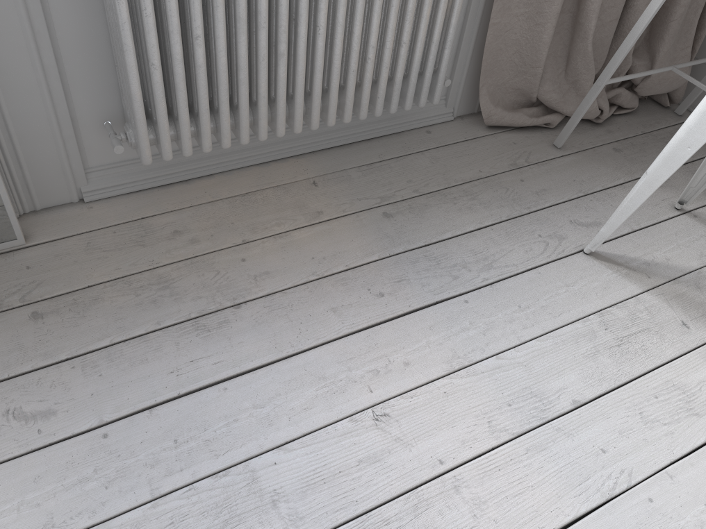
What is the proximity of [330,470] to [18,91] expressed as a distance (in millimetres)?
992

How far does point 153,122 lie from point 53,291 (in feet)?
1.42

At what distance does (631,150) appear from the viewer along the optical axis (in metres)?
1.94

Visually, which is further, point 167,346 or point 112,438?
point 167,346

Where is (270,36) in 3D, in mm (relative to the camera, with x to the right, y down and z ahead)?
(-187, -518, 1395)

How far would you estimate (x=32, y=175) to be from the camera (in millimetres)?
1414

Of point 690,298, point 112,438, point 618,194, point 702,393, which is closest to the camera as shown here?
point 112,438

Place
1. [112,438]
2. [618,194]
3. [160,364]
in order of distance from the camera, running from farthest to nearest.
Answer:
[618,194] → [160,364] → [112,438]

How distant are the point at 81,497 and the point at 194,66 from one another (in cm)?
87

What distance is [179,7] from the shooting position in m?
1.29

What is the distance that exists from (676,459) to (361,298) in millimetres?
703

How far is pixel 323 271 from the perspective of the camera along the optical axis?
56.5 inches

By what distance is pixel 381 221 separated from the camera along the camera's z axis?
1.58 m

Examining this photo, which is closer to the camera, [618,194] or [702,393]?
[702,393]

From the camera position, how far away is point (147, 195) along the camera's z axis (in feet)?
5.12

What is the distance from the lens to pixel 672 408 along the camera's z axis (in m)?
1.27

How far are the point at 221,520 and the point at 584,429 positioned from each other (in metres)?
0.71

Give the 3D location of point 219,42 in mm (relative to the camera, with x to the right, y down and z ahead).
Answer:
(-282, -469, 1295)

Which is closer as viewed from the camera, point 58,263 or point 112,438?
point 112,438

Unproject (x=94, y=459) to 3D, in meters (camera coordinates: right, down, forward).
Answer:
(-0.45, 0.34, 1.07)

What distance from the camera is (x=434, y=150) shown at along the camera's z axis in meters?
1.83

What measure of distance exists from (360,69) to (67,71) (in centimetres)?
68

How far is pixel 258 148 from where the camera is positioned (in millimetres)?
1683
